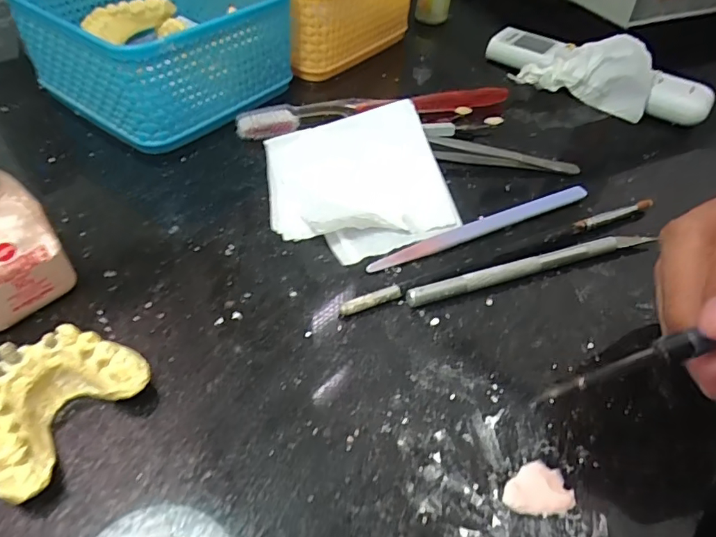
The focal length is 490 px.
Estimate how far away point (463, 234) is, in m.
0.254
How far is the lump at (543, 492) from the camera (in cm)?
16.8
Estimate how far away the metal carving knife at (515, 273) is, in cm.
23.7
